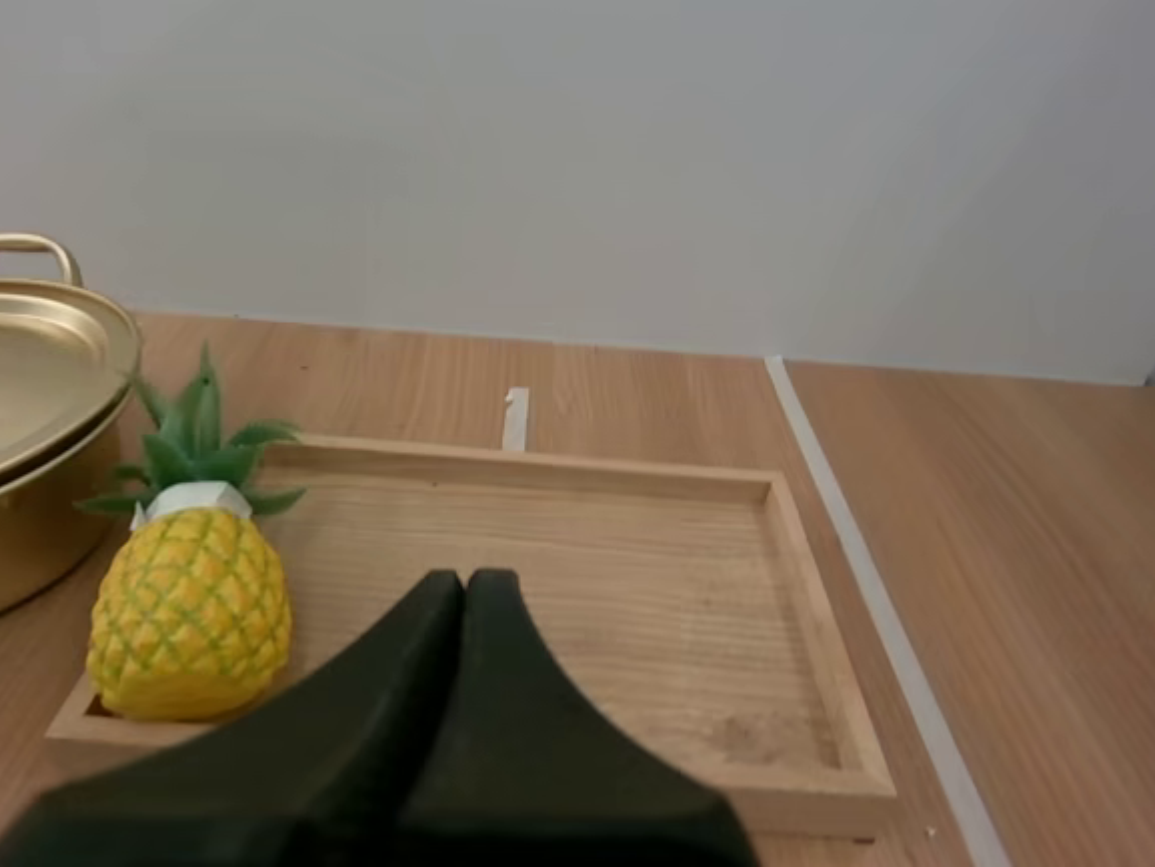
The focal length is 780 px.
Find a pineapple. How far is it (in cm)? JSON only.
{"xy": [189, 621], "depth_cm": 22.6}
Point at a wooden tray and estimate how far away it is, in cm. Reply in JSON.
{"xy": [669, 577], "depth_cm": 32.8}
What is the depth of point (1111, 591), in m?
0.353
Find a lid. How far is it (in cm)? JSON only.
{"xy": [29, 355], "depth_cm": 31.4}
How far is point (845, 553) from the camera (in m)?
0.361
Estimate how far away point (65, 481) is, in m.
0.282
